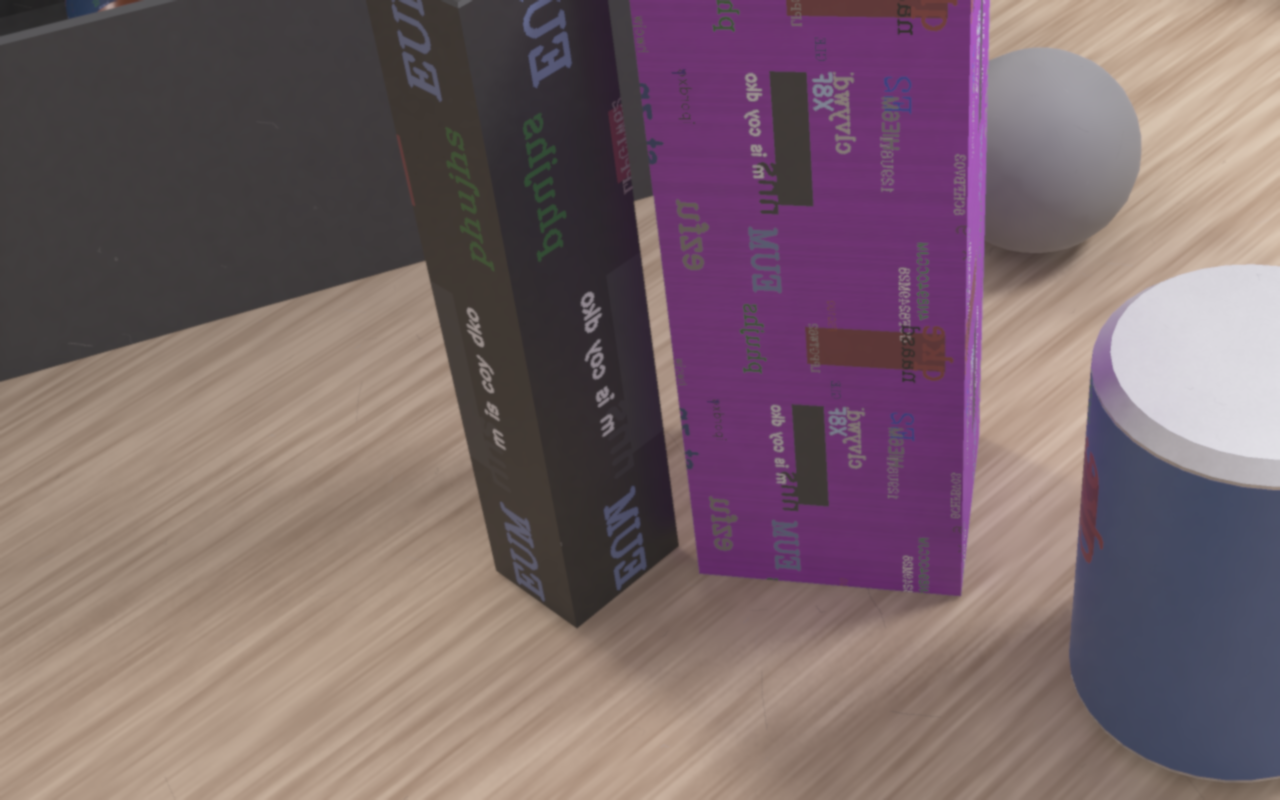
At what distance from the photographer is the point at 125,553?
1.839ft

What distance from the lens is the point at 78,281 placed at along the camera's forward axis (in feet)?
2.016

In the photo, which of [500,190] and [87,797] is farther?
[87,797]

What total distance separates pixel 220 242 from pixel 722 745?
0.844 ft

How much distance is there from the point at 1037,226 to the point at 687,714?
204 mm

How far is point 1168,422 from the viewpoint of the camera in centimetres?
39.9

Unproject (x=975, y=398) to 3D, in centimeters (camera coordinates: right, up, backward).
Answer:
(9.4, 0.0, -52.0)

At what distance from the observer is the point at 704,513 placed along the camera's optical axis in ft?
1.677

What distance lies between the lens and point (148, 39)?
0.570 m

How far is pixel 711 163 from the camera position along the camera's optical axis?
0.431m

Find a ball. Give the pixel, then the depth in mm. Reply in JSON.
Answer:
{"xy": [1055, 150], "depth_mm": 575}

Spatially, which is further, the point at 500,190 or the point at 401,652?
the point at 401,652

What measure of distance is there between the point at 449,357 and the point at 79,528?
159mm

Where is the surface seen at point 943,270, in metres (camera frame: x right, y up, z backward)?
(0.072, 0.031, -0.438)

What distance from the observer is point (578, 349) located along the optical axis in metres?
0.465

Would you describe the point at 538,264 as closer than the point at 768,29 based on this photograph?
No

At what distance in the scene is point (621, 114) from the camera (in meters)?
0.439

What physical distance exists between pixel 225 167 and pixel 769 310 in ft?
0.756
